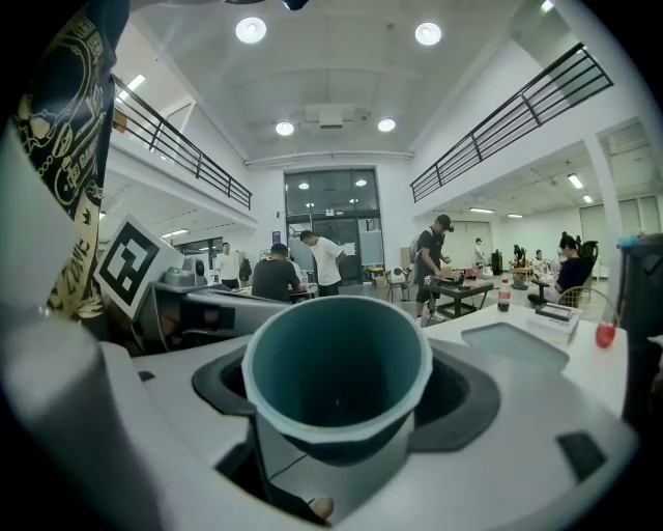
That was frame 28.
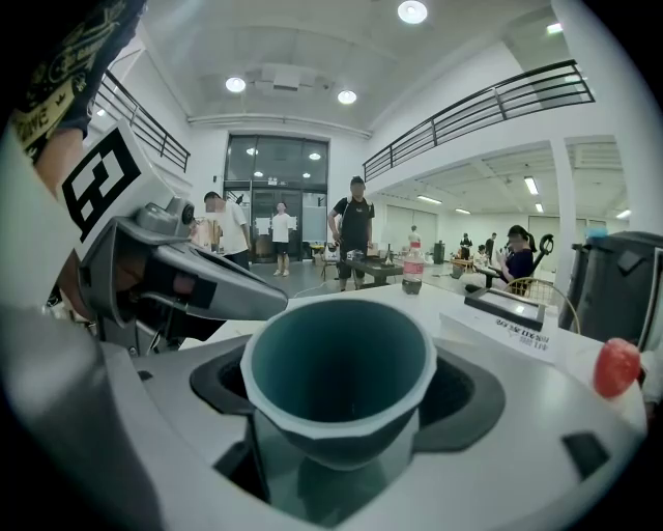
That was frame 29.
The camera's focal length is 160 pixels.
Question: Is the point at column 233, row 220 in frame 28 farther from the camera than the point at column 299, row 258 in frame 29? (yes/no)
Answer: No.

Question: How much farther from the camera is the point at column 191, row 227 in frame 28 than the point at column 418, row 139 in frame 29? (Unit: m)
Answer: 1.17 meters.

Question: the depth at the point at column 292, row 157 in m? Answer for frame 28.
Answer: Around 4.81 meters.

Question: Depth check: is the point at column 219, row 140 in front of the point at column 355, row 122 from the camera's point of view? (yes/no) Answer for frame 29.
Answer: Yes.

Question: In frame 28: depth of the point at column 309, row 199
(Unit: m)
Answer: Around 5.52 meters.

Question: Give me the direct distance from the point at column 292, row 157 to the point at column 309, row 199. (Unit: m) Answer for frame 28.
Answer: Around 1.65 meters.

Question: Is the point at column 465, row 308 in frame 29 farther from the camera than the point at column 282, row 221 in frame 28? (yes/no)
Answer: No.

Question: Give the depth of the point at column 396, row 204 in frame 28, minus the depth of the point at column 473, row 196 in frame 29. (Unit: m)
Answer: 1.86 meters.

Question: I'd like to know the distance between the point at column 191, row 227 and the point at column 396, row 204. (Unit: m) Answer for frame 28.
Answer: Around 7.24 meters.

